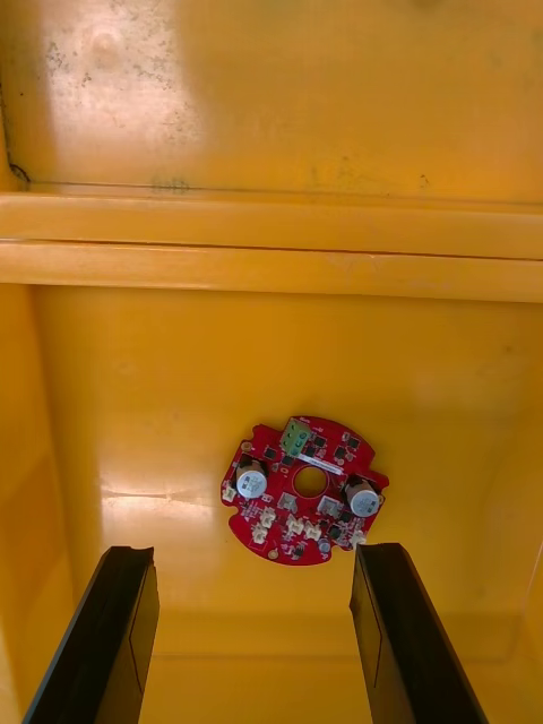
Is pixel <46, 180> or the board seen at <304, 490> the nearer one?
Pixel <46, 180>.

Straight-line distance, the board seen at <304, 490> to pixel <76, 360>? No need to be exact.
About 15 cm.

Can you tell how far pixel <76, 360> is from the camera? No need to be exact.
About 24 cm.

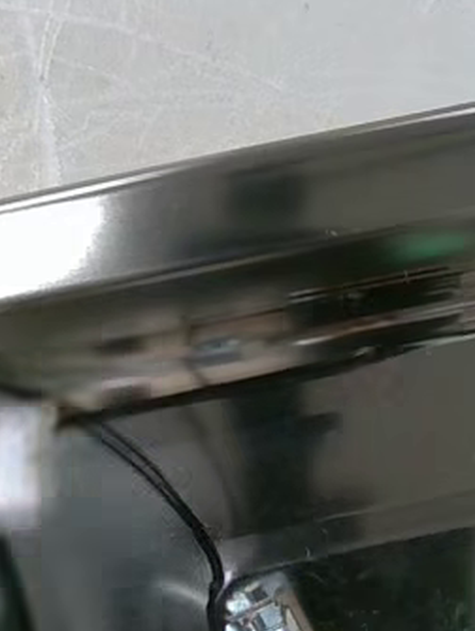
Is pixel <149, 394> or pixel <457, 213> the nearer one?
Pixel <457, 213>.

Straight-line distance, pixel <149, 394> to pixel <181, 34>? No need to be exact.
About 5 cm.

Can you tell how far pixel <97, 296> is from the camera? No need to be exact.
About 9 cm.

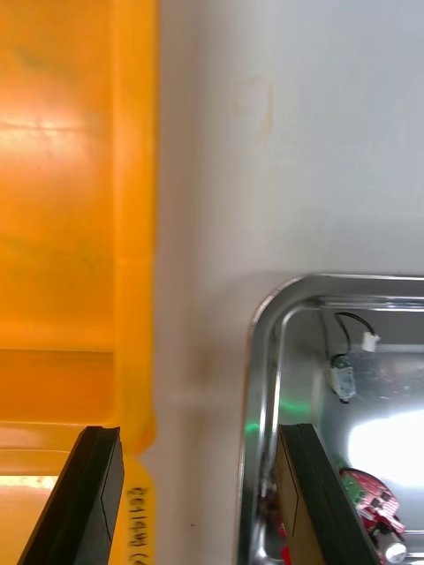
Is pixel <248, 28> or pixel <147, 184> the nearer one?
Pixel <147, 184>.

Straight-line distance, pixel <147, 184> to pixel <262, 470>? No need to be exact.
About 21 cm.

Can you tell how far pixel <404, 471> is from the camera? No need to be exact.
About 25 cm.

